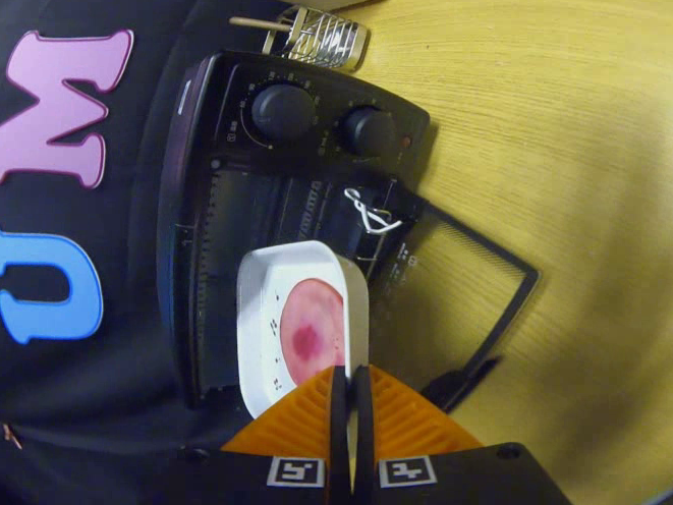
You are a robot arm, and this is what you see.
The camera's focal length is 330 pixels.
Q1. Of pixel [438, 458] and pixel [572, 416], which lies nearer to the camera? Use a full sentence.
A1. Depth-wise, of pixel [438, 458] and pixel [572, 416], the nearer is pixel [438, 458].

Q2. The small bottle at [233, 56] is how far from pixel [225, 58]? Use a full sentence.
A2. No small bottle in view, so I can't say.

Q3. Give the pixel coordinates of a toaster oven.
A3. [267, 190]

